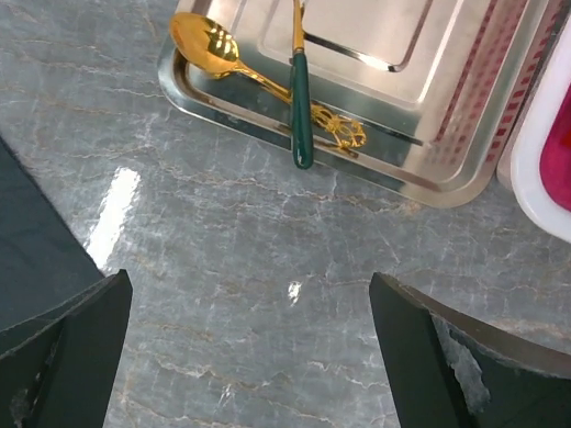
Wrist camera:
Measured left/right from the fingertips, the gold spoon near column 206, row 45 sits 3.1 centimetres left.
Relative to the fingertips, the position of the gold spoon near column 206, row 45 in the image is higher.
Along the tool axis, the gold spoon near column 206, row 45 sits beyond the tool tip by 21.5 centimetres.
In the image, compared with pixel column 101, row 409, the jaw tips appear higher.
